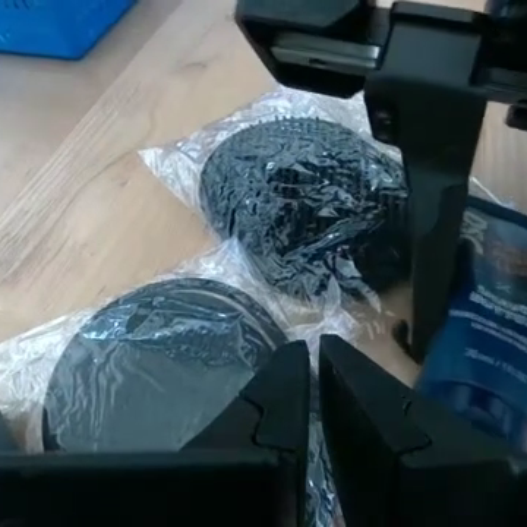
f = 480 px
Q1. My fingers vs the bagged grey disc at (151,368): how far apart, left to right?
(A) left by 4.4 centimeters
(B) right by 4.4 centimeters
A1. A

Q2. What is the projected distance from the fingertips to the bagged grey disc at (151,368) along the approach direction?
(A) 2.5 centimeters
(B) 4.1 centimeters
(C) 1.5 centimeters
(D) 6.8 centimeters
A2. A

